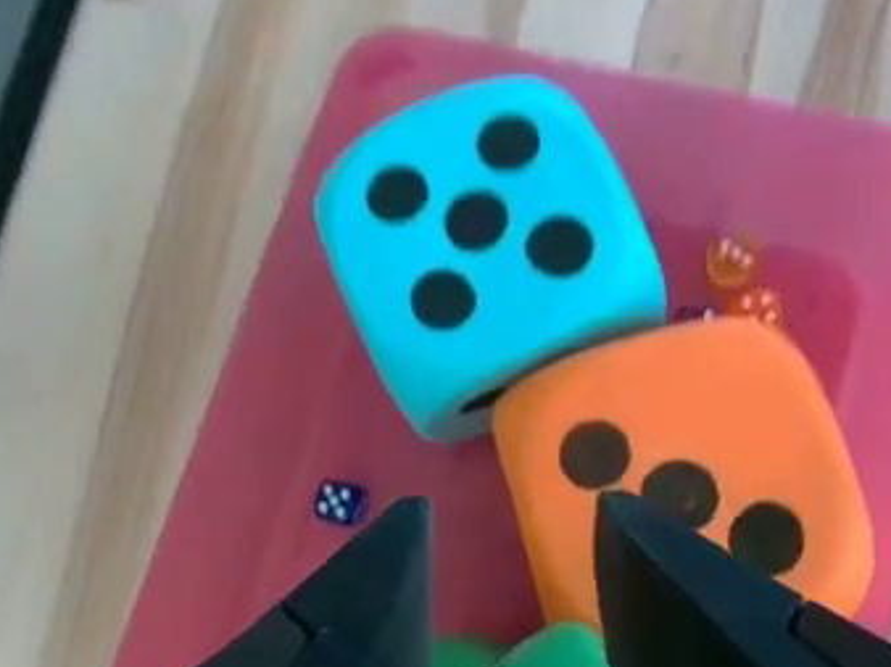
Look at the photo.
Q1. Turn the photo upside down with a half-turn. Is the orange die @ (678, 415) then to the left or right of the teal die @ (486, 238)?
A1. Left.

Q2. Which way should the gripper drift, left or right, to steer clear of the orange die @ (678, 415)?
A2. Left.

